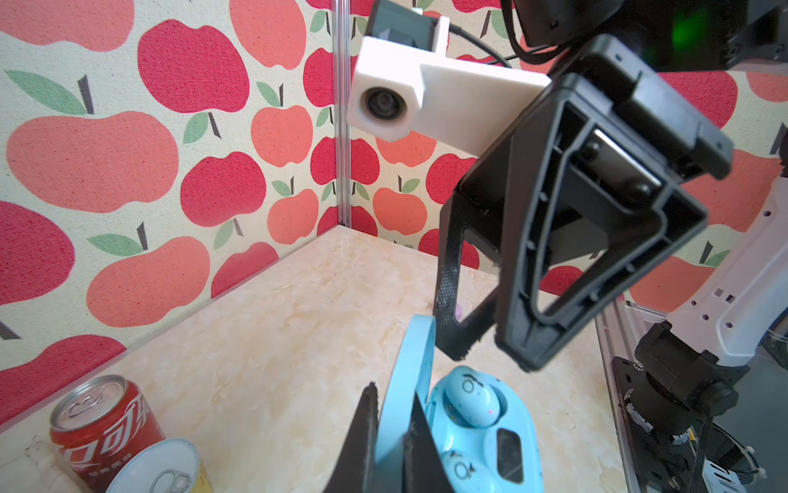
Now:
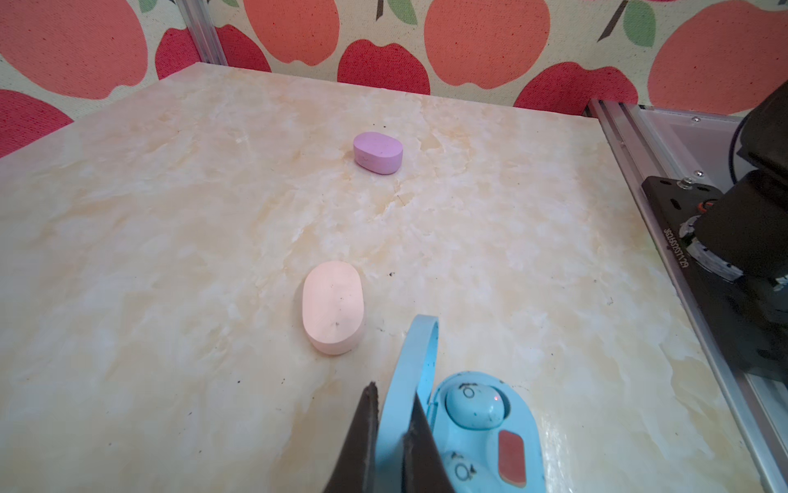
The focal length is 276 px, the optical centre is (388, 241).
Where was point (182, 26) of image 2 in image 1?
[335, 205]
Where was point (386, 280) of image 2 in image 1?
hidden
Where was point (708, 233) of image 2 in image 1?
[635, 400]
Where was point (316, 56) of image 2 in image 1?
[408, 231]
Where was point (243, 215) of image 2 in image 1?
[375, 333]
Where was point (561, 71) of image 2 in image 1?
[567, 270]
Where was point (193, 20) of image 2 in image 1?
[341, 201]
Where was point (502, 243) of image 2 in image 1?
[516, 380]
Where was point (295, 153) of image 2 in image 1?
[399, 300]
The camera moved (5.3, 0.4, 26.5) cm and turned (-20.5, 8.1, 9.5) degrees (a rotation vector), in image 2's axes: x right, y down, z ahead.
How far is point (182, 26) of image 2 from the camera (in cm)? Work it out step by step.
In image 1: (335, 205)
Lens distortion: small, but non-square pixels can throw off triangulation
Estimated depth ≈ 52.9 cm
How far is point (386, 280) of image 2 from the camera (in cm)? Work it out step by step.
In image 1: hidden, so can't triangulate
Estimated depth ≈ 22.2 cm
